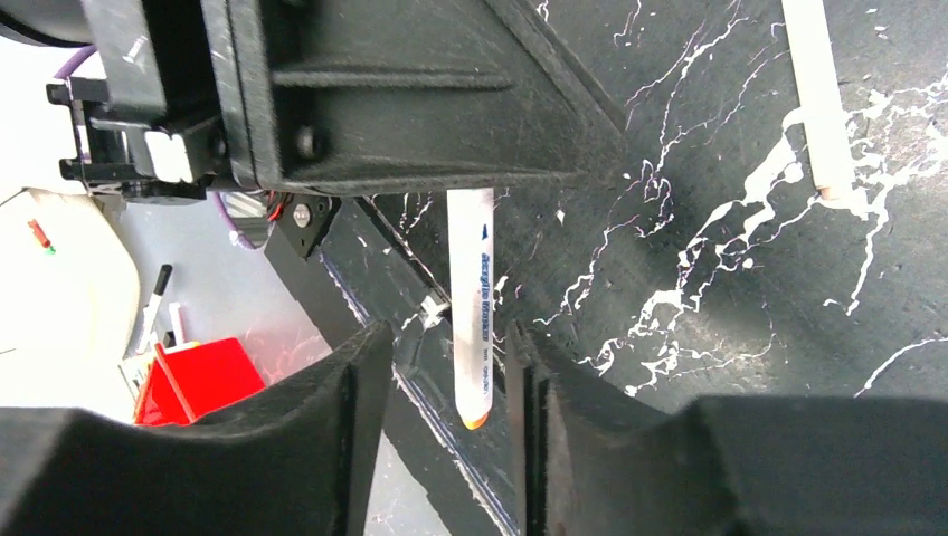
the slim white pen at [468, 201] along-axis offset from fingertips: 1.5 cm.
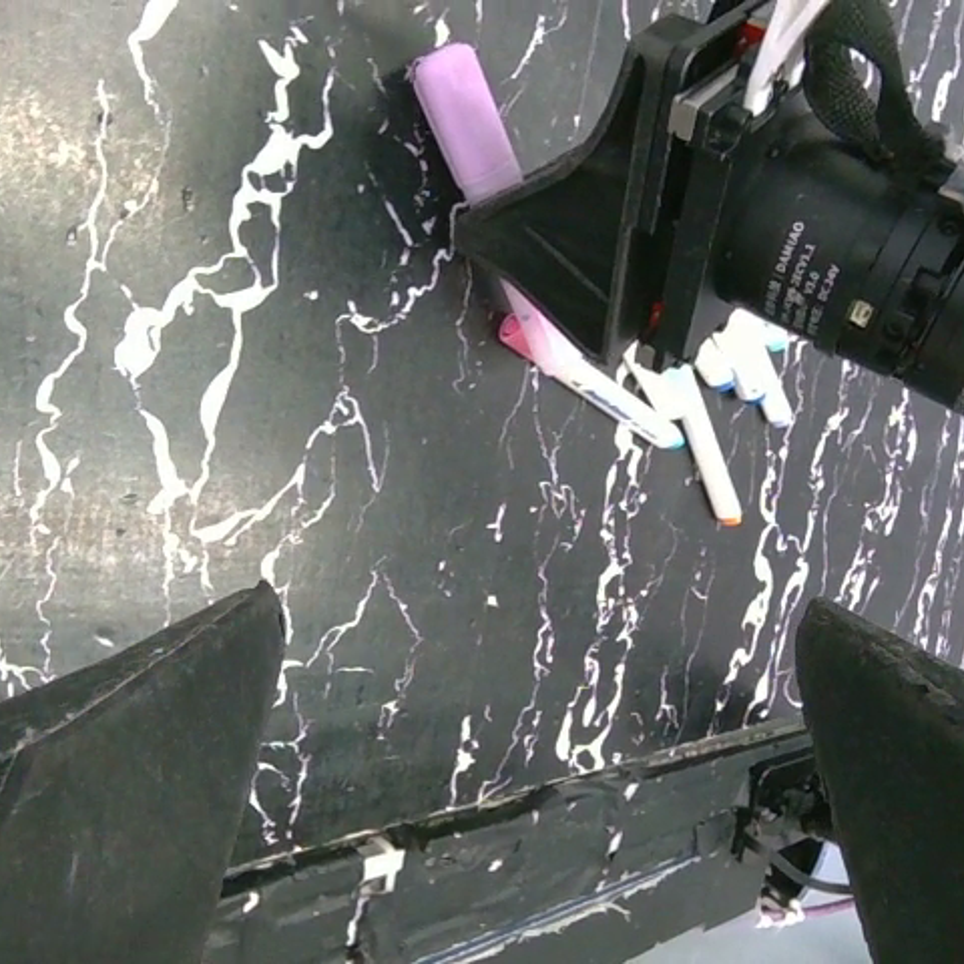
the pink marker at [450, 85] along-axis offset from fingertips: 19.7 cm.
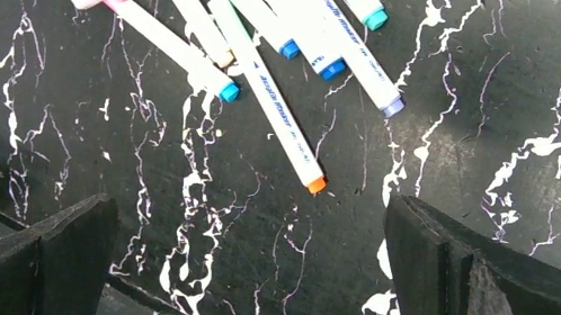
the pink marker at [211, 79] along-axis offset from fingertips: 13.2 cm.
